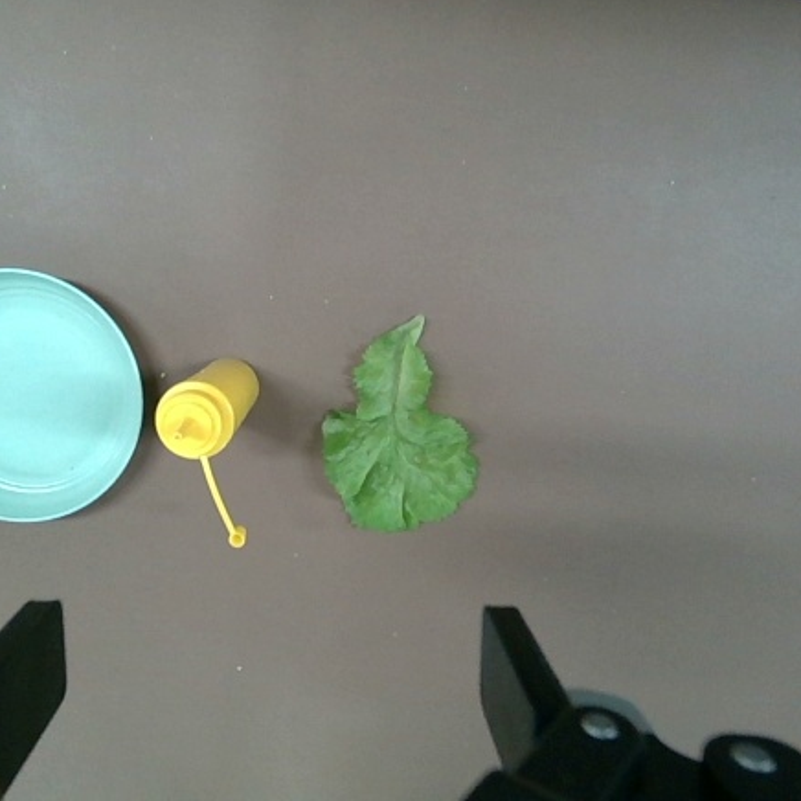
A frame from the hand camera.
Work out how far the yellow squeeze bottle at pixel (201, 414) is from the camera's viewpoint. Use centimetres. Just the number.
41.2
Work out how far the leaf at pixel (401, 462) is from the camera's viewpoint. Use centimetres. Just the number.
55.9
Determine the left-right offset of the yellow squeeze bottle at pixel (201, 414) from the fingertips. Use centimetres.
5.9 to the left
What lateral offset separates the leaf at pixel (401, 462) from the gripper's fingertips? Use centimetres.
7.4 to the right
